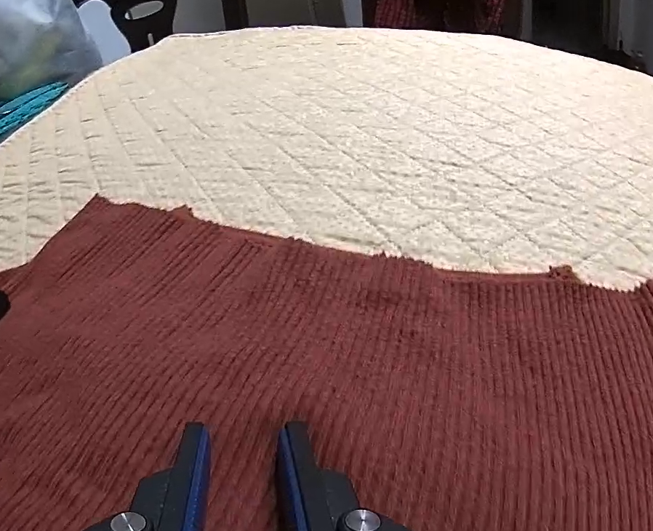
Prompt: What is the depth value of pixel x=332, y=400? Use a full sentence.
Response: From the viewpoint of this photo, pixel x=332, y=400 is 13.1 centimetres away.

Prompt: Which one's nearer, pixel x=6, y=180 or pixel x=449, y=302? Use a full sentence.
Response: Comparing pixel x=6, y=180 with pixel x=449, y=302, the nearer to the camera is pixel x=449, y=302.

Prompt: Determine whether pixel x=443, y=120 is positioned farther from the camera than pixel x=594, y=527.
Response: Yes.

Prompt: what is distance between pixel x=443, y=120 and pixel x=332, y=400
Use a full sentence.
Response: Measured point to point, pixel x=443, y=120 and pixel x=332, y=400 are 24.3 centimetres apart.

Prompt: Depth reading at pixel x=203, y=173? Use a full sentence.
Response: From where the picture was taken, pixel x=203, y=173 is about 27.8 centimetres away.

Prompt: Any idea how far pixel x=203, y=173 is from pixel x=449, y=302? Use a full sentence.
Response: Pixel x=449, y=302 lies at a distance from pixel x=203, y=173 of about 18.3 centimetres.

